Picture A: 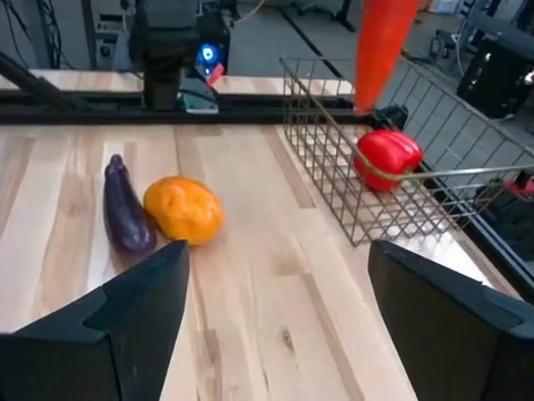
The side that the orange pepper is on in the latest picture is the left.
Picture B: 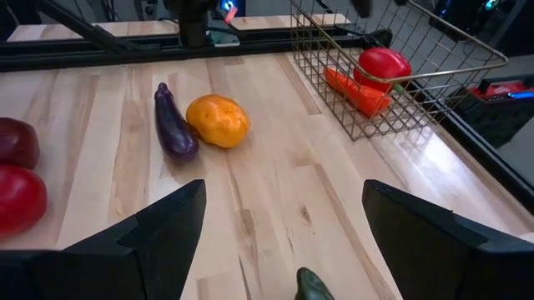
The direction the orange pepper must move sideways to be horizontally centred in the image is left.
